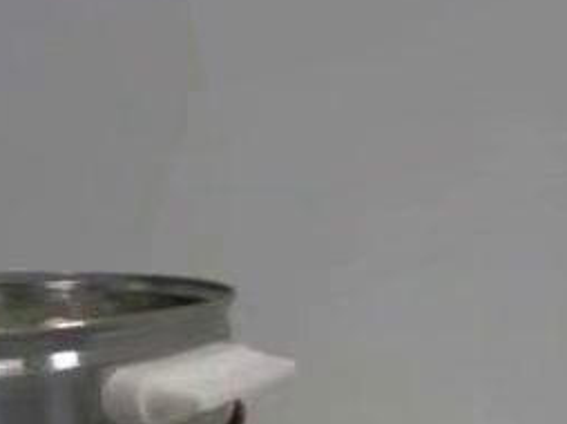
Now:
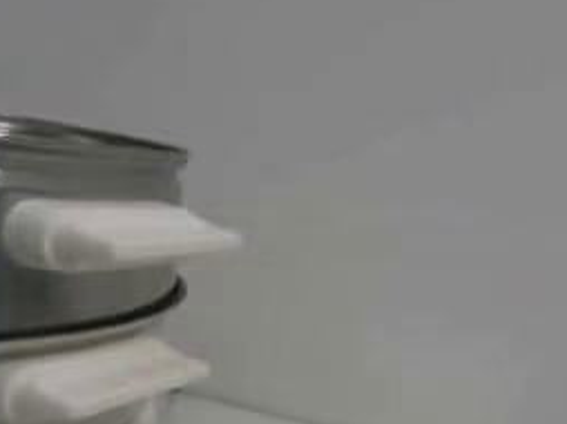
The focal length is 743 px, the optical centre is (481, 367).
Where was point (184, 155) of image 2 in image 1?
[231, 293]
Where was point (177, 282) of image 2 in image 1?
[237, 404]
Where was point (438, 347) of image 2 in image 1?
[469, 414]
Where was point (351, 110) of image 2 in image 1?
[357, 209]
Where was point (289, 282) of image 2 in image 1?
[321, 374]
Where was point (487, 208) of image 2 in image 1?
[496, 280]
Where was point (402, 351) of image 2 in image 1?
[437, 422]
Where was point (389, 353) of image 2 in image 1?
out of view
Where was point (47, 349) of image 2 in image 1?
out of view
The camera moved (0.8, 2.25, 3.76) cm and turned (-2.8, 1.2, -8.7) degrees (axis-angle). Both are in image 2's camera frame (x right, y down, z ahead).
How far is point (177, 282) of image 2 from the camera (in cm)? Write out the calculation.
Same point in image 1: (237, 404)
Lens distortion: small
Without the rotation = (237, 404) rotated by (2.8, -1.2, 8.7) degrees = (220, 329)
Shift in y = 329 − 282 = 47 px
Pixels from centre = 329 − 367 = -38 px
Depth = (focal length × move down − pixels from centre × move ahead) ÷ shift = (743 × 2.25 − (-38) × 3.76) ÷ 47 = (1671.75 − (-142.88)) ÷ 47 = 1814.63 ÷ 47 = 38.6 cm
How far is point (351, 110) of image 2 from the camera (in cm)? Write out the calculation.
Same point in image 1: (357, 209)
Lens distortion: small
Without the rotation = (357, 209) rotated by (2.8, -1.2, 8.7) degrees = (368, 152)
Shift in y = 152 − 110 = 42 px
Pixels from centre = 152 − 367 = -215 px
Depth = (focal length × move down − pixels from centre × move ahead) ÷ shift = (743 × 2.25 − (-215) × 3.76) ÷ 42 = (1671.75 − (-808.4)) ÷ 42 = 2480.15 ÷ 42 = 59.1 cm
